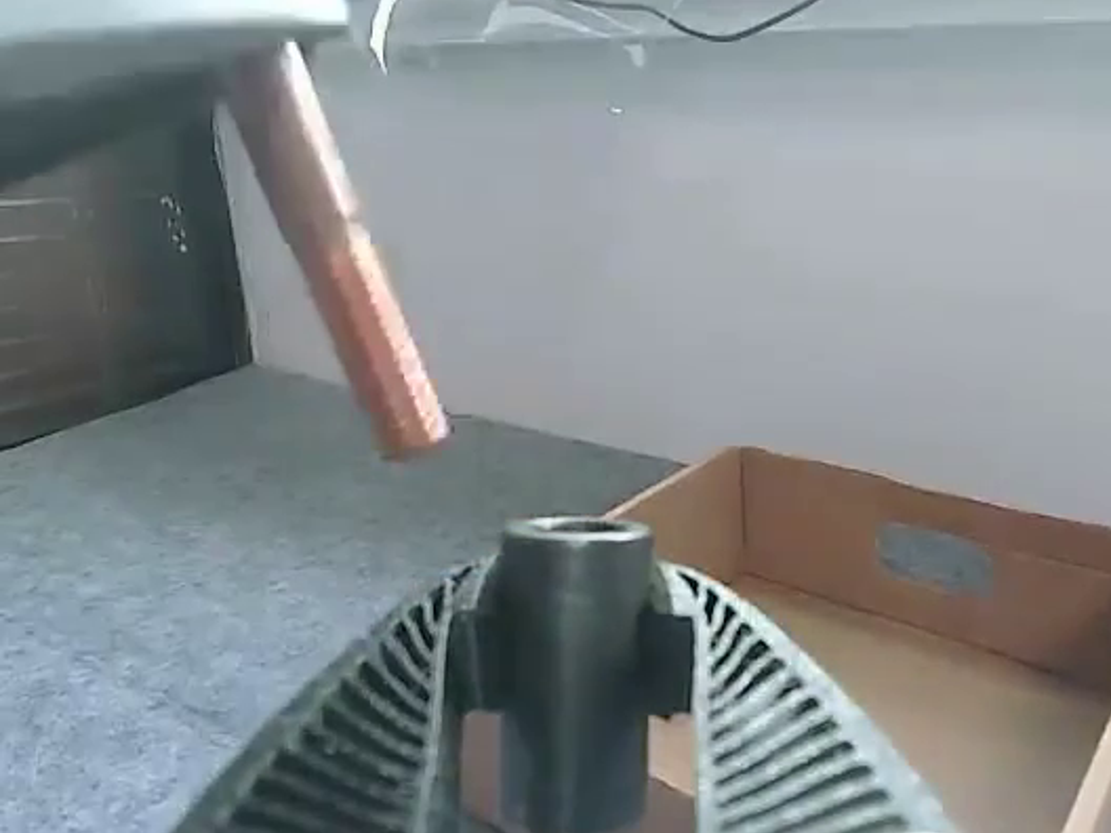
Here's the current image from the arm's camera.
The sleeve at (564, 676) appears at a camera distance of 110 mm.
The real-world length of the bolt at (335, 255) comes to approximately 51 mm.
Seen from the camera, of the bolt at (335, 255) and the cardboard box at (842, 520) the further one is the cardboard box.
